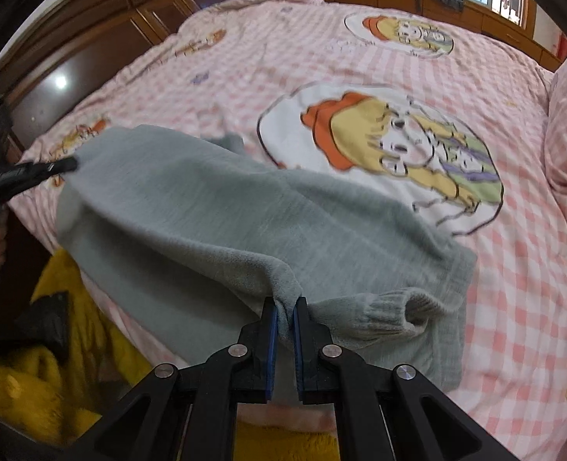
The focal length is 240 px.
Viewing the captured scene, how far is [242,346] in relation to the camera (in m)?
0.075

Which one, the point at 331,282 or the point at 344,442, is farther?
the point at 331,282

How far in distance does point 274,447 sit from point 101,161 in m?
0.363

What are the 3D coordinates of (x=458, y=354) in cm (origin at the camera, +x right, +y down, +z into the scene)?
(12.1, 8.4, 11.6)

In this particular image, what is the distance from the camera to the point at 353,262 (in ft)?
0.495

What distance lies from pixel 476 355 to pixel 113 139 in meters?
0.467

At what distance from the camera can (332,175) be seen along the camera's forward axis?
0.227m

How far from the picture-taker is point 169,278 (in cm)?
16.2

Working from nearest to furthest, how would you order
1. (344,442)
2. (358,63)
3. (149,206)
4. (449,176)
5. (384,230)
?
(344,442), (384,230), (149,206), (449,176), (358,63)

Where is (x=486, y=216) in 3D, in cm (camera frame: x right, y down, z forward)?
(20.4, -1.7, 17.7)

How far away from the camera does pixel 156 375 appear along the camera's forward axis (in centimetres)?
5.9

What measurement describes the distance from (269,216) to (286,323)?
0.082 meters

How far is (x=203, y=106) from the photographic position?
1.191 ft

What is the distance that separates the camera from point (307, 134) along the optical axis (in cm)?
26.7

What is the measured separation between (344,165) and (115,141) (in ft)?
0.996

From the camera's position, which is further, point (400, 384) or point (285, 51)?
point (285, 51)

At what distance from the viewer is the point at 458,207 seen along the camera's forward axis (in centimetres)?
18.9

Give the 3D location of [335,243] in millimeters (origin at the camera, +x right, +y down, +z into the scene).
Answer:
(35, 9, 159)

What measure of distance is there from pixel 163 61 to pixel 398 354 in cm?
99.0

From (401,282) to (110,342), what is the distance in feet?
1.482

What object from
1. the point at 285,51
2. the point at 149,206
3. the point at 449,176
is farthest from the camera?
the point at 285,51

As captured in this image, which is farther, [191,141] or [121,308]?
[191,141]

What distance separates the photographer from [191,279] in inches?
6.32
